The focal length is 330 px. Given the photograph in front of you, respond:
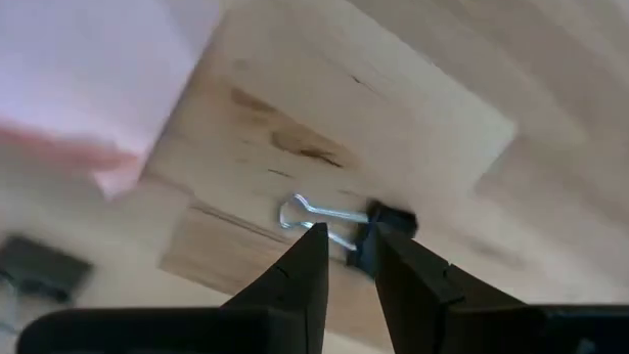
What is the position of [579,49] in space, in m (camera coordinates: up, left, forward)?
(0.051, -0.107, 0.130)

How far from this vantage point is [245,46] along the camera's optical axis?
0.116m

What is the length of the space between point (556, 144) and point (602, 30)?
4.8 centimetres

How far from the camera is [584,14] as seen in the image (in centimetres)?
12.4

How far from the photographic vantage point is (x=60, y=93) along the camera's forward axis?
0.115 m

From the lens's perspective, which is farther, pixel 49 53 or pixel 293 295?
pixel 49 53

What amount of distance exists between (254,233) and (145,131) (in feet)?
0.196

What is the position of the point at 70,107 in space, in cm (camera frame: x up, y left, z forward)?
(2.4, 8.5, 11.7)

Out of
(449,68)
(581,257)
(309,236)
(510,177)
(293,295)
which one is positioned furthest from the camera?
(581,257)

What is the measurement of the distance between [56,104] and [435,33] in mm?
137

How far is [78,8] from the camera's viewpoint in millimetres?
104

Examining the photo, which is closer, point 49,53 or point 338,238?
point 49,53

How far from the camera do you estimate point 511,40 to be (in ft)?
0.411

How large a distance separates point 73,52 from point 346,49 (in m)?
0.091

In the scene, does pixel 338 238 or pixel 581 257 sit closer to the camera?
pixel 338 238

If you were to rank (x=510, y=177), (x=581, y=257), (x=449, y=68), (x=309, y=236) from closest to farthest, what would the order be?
1. (x=309, y=236)
2. (x=449, y=68)
3. (x=510, y=177)
4. (x=581, y=257)

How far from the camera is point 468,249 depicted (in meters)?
0.164

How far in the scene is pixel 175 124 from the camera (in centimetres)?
12.4

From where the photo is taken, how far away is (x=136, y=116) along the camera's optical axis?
120mm

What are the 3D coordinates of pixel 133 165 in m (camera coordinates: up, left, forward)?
(0.005, 0.069, 0.128)

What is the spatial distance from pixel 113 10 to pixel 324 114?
77 millimetres

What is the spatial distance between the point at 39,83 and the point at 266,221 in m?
0.093

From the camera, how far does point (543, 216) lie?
16.1 cm
